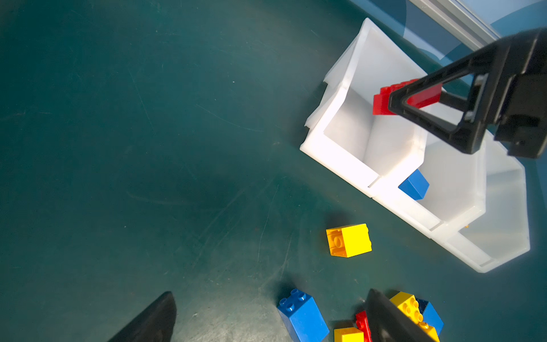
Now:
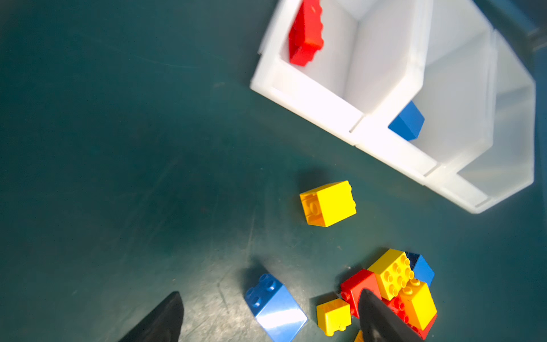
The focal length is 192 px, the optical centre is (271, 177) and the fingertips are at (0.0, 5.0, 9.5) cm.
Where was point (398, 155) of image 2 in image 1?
[407, 210]
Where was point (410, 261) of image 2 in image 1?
[419, 305]
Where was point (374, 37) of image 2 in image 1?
[387, 123]
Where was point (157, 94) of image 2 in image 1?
[236, 145]
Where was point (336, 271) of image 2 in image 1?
[352, 301]
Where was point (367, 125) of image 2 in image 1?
[382, 184]
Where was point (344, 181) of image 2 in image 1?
[363, 224]
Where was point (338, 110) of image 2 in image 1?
[360, 170]
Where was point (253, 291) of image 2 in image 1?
[286, 300]
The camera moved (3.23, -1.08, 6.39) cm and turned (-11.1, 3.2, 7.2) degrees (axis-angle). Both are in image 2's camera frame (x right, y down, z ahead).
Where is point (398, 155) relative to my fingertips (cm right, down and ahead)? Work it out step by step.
Same point in image 1: (407, 210)
Lens distortion: small
Corrected for the turn = (407, 210) rotated by (11.1, -3.2, -7.2) degrees = (391, 156)
Disparity in x = 391 - 398 = -7 px, too small to triangulate
Depth by eye ≈ 20.8 cm
Right of the camera ≈ 13.9 cm
Down from the camera ≈ -2.2 cm
From the fingertips = (right, down, depth) - fingertips = (13.9, -2.2, 20.8) - (0.0, 5.0, 9.5) = (13.9, -7.2, 11.3) cm
Is that point where the fingertips would close? no
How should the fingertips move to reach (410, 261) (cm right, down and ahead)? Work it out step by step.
Same point in image 1: (419, 305)
Lens distortion: small, but non-square pixels can throw off triangulation
Depth by eye ≈ 24.7 cm
Right of the camera ≈ 18.0 cm
Down from the camera ≈ 10.1 cm
From the fingertips = (right, down, depth) - fingertips = (18.0, 10.1, 24.7) - (0.0, 5.0, 9.5) = (18.0, 5.1, 15.2) cm
Is that point where the fingertips would close? no
